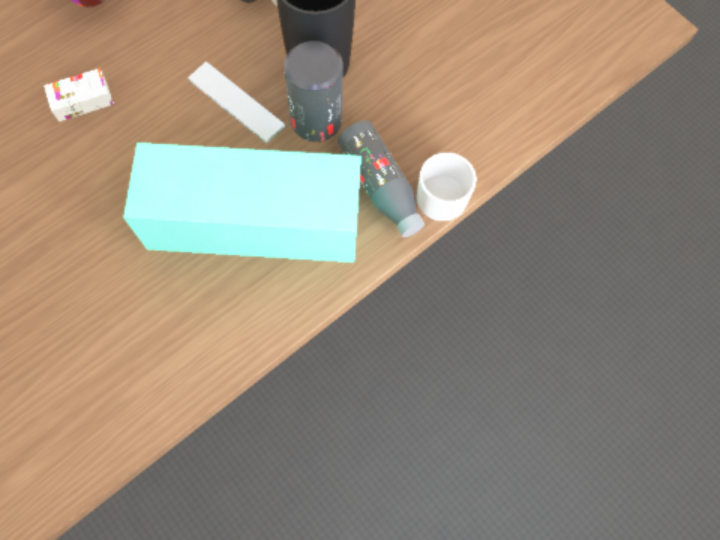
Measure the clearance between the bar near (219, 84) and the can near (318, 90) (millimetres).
8
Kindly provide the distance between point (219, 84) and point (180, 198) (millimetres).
225
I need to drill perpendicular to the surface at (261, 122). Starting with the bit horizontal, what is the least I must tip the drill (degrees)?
90
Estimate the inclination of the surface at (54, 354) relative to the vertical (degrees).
90
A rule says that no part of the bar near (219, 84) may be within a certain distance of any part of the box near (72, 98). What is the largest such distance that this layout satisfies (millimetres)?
102
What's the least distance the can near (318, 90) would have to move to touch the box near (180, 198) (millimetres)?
67
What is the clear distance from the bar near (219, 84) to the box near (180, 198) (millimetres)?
62
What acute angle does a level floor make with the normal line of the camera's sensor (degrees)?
71
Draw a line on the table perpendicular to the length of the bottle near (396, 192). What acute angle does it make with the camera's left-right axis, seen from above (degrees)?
33
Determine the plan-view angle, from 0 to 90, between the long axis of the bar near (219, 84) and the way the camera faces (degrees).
54
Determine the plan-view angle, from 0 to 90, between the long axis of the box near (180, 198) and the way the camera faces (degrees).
88
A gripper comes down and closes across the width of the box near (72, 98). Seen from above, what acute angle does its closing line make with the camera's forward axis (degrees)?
21
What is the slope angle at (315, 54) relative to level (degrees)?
0
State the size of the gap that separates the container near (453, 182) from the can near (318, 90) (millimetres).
124
